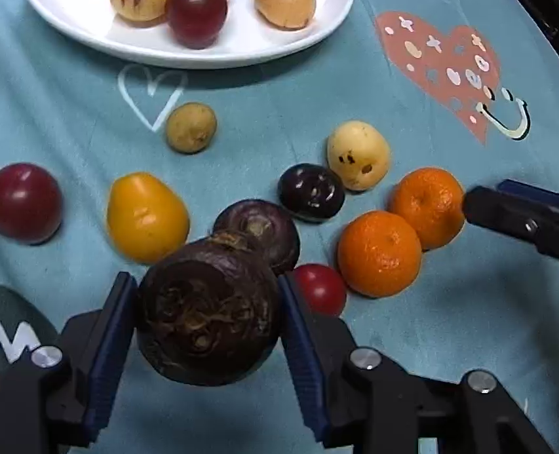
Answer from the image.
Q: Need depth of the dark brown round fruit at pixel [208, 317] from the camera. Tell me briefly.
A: It's about 10.3 centimeters away.
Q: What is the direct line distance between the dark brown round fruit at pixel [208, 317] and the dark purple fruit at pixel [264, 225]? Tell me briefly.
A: Close to 9.3 centimeters.
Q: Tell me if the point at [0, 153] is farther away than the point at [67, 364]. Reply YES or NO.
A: YES
